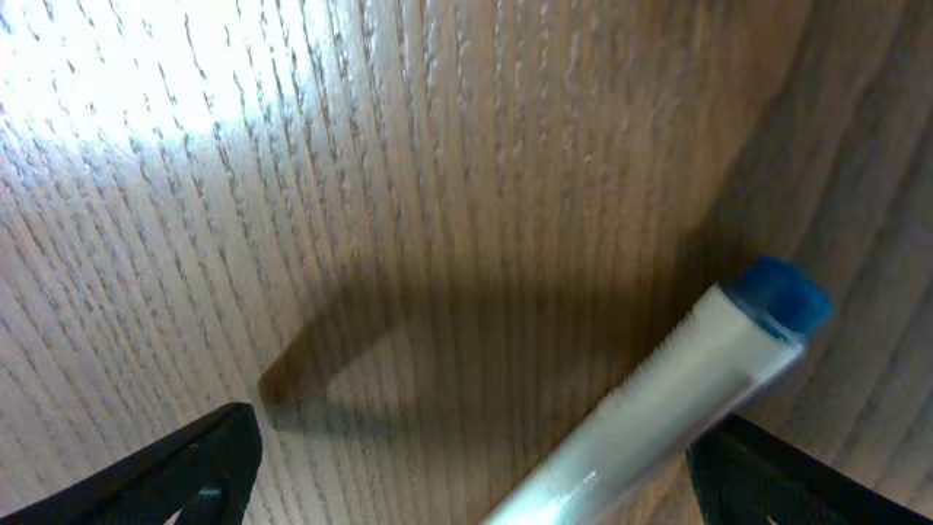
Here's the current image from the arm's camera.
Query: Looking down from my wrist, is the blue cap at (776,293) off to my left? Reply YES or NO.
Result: NO
